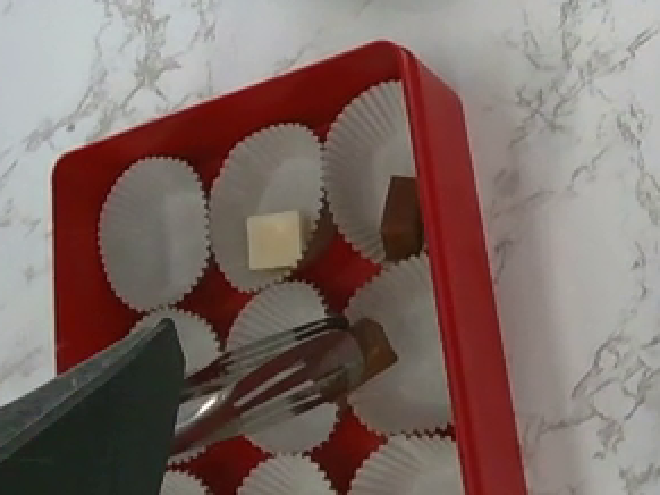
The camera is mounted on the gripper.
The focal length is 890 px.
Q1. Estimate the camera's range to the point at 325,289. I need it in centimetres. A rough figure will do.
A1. About 42 cm

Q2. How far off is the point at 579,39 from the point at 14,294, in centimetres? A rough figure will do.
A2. About 36 cm

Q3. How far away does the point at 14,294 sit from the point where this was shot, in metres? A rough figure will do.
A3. About 0.55 m

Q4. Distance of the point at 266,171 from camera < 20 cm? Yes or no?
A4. No

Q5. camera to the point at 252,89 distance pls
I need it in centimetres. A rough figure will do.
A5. About 42 cm

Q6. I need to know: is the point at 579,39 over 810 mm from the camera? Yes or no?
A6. No

